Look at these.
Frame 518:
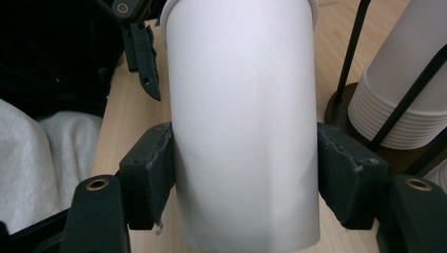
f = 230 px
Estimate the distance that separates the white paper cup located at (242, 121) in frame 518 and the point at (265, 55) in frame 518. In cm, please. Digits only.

2.3

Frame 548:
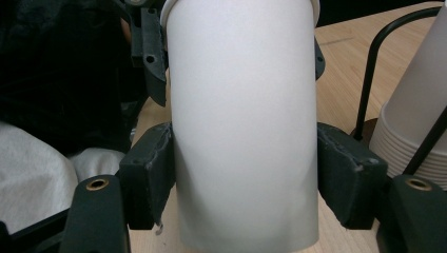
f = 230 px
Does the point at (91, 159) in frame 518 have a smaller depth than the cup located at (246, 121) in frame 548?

No.

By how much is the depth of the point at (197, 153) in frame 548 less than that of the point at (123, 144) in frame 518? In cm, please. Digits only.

18.5

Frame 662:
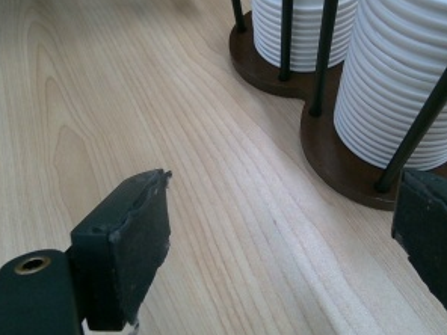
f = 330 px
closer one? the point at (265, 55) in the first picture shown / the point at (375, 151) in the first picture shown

point at (265, 55) in the first picture shown

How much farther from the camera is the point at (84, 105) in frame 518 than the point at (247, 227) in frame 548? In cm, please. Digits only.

24.9

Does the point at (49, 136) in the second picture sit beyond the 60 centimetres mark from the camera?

No.

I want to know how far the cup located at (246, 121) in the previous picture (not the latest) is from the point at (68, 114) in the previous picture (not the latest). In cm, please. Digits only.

32.6

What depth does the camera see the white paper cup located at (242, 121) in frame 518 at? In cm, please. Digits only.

7.4

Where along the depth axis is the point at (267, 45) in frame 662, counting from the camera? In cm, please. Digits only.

22.7

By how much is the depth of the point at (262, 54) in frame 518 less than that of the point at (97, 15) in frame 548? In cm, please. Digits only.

18.0

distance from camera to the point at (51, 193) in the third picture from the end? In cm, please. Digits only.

21.1

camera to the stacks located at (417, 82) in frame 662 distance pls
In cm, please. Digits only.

12.8

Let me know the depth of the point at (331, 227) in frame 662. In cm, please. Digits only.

17.8

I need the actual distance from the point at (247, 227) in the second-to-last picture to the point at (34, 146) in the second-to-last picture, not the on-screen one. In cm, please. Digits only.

29.4

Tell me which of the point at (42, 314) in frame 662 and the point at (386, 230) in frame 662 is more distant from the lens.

point at (386, 230) in frame 662

